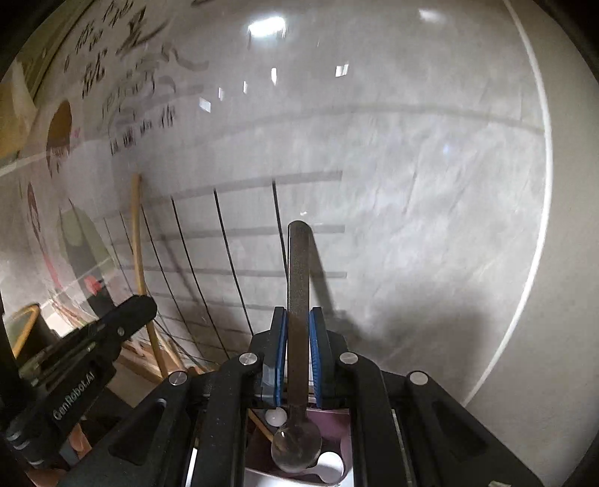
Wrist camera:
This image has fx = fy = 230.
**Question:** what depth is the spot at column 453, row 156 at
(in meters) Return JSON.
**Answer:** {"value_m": 0.088}

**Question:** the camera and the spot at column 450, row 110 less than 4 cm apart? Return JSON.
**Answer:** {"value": false}

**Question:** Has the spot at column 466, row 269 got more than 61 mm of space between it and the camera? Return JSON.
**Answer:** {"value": true}

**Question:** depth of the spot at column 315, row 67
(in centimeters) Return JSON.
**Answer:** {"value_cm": 8.6}

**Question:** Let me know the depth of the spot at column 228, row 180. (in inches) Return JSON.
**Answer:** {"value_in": 4.9}

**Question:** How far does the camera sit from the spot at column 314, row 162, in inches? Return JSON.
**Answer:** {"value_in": 4.3}

